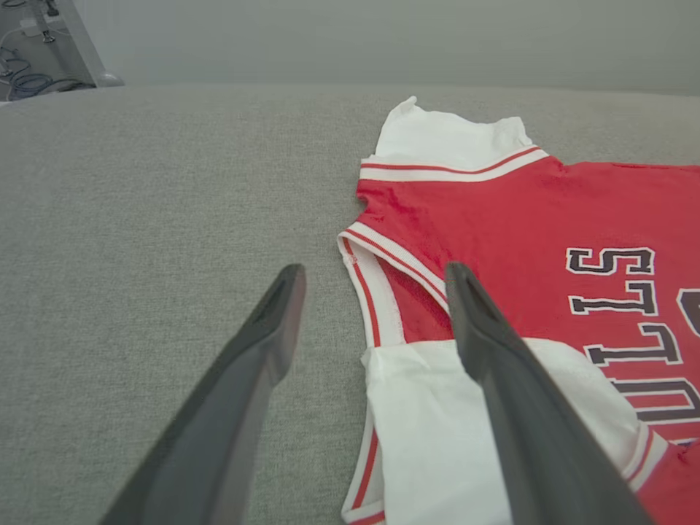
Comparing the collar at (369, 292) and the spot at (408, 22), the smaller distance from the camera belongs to the collar at (369, 292).
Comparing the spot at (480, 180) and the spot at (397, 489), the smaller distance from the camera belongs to the spot at (397, 489).
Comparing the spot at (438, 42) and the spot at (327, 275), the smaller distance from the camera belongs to the spot at (327, 275).
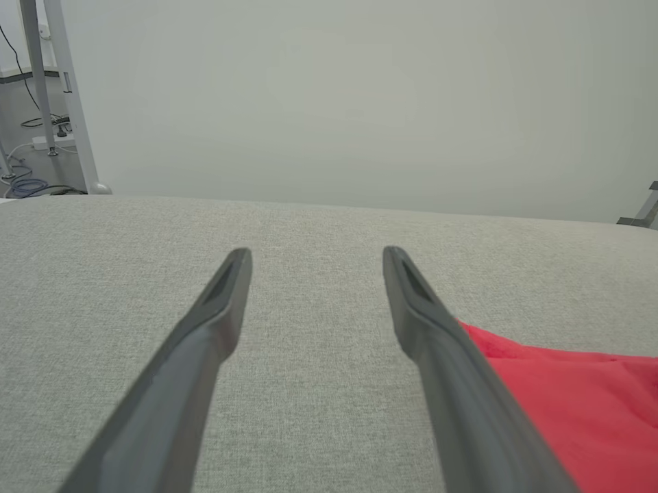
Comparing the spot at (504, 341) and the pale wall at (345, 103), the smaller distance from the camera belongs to the spot at (504, 341).
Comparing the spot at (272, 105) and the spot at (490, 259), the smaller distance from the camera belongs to the spot at (490, 259).
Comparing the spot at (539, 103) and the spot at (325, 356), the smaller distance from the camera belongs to the spot at (325, 356).
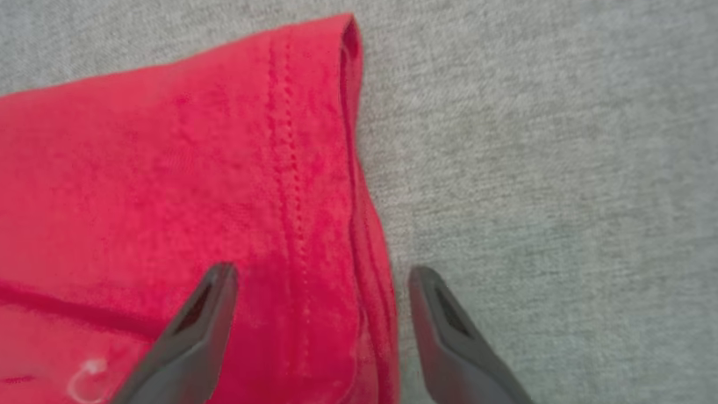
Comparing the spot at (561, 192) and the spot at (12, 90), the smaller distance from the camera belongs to the spot at (561, 192).
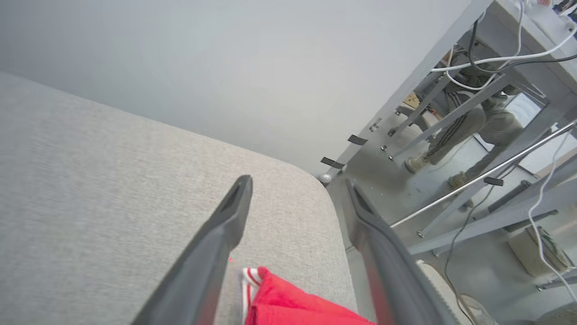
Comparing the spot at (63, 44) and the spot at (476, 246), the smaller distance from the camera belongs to the spot at (63, 44).
